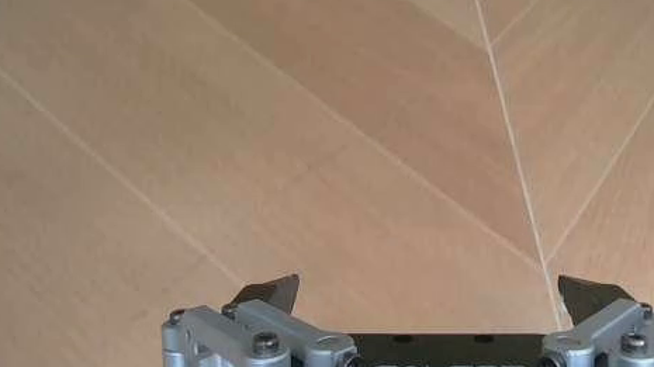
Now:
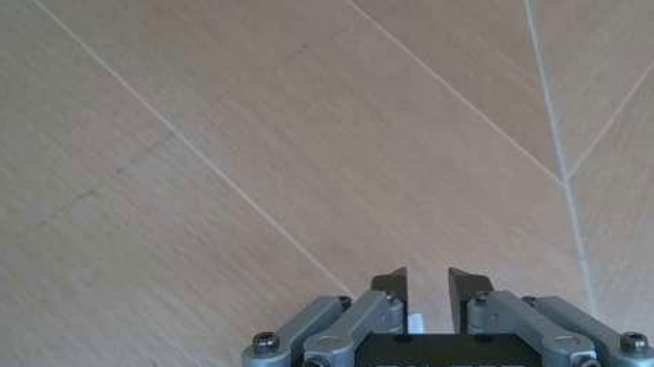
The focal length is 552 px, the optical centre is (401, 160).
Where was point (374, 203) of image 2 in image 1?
[375, 302]
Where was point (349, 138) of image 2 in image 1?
[351, 246]
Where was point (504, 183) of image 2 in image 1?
[488, 274]
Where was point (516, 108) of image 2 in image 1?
[497, 203]
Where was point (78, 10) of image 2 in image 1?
[125, 157]
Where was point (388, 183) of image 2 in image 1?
[386, 283]
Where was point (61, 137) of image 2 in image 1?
[117, 267]
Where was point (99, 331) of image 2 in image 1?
out of view
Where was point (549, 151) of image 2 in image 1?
[528, 240]
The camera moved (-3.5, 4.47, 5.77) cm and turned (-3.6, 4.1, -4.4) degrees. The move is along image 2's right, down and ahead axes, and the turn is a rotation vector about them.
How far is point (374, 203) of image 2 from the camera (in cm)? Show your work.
Match in image 1: (375, 302)
Lens distortion: small
Corrected for the turn = (375, 302) rotated by (3.6, -4.1, 4.4) degrees = (326, 262)
Disparity in y = 262 - 203 = 59 px
Pixels from centre = 262 - 160 = 102 px
Depth = (focal length · move down - pixels from centre · move ahead) / disparity = (552 · 4.47 - 102 · 5.77) / 59 = (2467.44 - 588.54) / 59 = 1878.9 / 59 = 31.8 cm
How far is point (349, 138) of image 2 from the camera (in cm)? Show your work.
Match in image 1: (351, 246)
Lens distortion: small
Corrected for the turn = (351, 246) rotated by (3.6, -4.1, 4.4) degrees = (306, 206)
Disparity in y = 206 - 138 = 68 px
Pixels from centre = 206 - 160 = 46 px
Depth = (focal length · move down - pixels from centre · move ahead) / disparity = (552 · 4.47 - 46 · 5.77) / 68 = (2467.44 - 265.42) / 68 = 2202.02 / 68 = 32.4 cm
